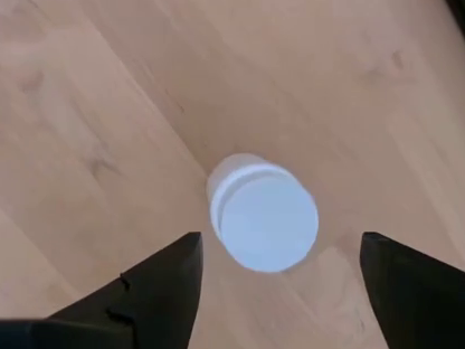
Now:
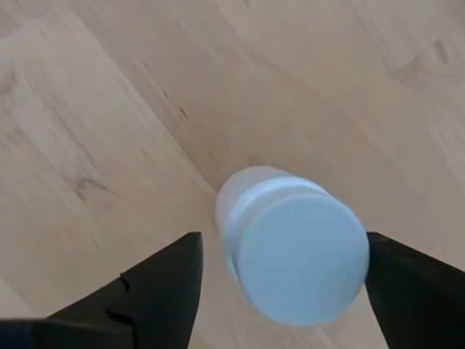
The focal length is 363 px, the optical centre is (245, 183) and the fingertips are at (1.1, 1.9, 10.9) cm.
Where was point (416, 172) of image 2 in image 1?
[375, 163]
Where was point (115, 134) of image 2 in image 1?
[124, 125]
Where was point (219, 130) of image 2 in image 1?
[211, 122]
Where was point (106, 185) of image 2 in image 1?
[116, 167]
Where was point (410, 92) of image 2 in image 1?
[371, 95]
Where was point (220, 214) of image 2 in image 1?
[210, 193]
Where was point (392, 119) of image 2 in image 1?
[356, 117]
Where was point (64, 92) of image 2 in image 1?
[81, 88]
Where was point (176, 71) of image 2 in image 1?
[174, 72]
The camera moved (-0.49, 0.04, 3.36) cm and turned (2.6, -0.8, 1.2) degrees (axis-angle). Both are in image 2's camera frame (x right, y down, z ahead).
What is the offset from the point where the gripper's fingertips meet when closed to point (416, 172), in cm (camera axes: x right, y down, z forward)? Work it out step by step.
Match in image 1: (375, 163)
Lens distortion: small
Corrected for the turn = (375, 163) rotated by (-2.6, 0.8, -1.2) degrees = (380, 177)
Shift in x = 380 - 416 = -36 px
Pixels from centre = 380 - 245 = 135 px
Depth = (focal length * move right - pixels from centre * move ahead) / shift = (363 * (-0.49) - 135 * 3.36) / (-36) = (-177.87 - 453.6) / (-36) = -631.47 / (-36) = 17.5 cm
Right of the camera = (x - centre x) * depth / focal length = (416 - 245) * 17.5 / 363 = 8.2 cm
Down from the camera = (y - centre y) * depth / focal length = (172 - 183) * 17.5 / 363 = -0.5 cm
From the fingertips = (right, down, depth) - fingertips = (8.2, -0.5, 17.5) - (1.1, 1.9, 10.9) = (7.1, -2.4, 6.6) cm
Would the fingertips close on that exact spot? no
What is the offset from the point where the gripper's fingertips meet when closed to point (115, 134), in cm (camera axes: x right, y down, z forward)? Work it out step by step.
Match in image 1: (124, 125)
Lens distortion: small
Corrected for the turn = (124, 125) rotated by (-2.6, 0.8, -1.2) degrees = (129, 144)
Shift in x = 129 - 115 = 14 px
Pixels from centre = 129 - 245 = -116 px
Depth = (focal length * move right - pixels from centre * move ahead) / shift = (363 * (-0.49) - (-116) * 3.36) / 14 = (-177.87 - (-389.76)) / 14 = 211.89 / 14 = 15.1 cm
Right of the camera = (x - centre x) * depth / focal length = (115 - 245) * 15.1 / 363 = -5.4 cm
Down from the camera = (y - centre y) * depth / focal length = (134 - 183) * 15.1 / 363 = -2.0 cm
From the fingertips = (right, down, depth) - fingertips = (-5.4, -2.0, 15.1) - (1.1, 1.9, 10.9) = (-6.5, -3.9, 4.2) cm
Would the fingertips close on that exact spot? no
